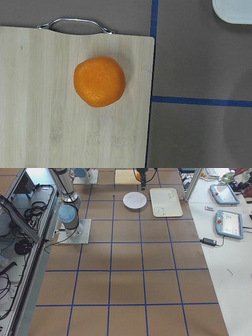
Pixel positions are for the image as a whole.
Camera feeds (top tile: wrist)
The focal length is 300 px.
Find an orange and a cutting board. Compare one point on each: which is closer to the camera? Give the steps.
Orange: pixel (99, 81), depth ≈ 40.8 cm
Cutting board: pixel (42, 161), depth ≈ 47.7 cm
Comparison: 40.8 < 47.7
Closer to the camera: orange
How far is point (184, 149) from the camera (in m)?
0.48
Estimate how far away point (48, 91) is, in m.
0.46
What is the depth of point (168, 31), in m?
0.46
